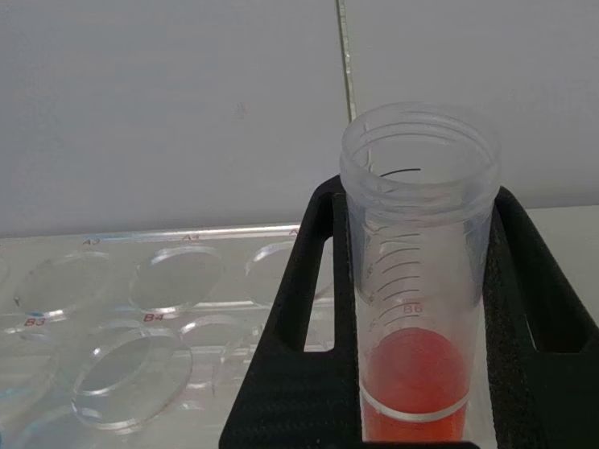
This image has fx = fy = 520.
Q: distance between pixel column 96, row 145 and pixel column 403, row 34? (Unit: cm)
17.7 cm
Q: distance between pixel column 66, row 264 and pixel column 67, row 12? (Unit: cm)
13.8 cm
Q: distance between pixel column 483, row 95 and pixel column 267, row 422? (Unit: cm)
22.8 cm
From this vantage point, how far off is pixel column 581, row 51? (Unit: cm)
23.3 cm
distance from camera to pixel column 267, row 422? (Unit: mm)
69 mm
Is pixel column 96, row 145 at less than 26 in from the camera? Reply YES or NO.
YES
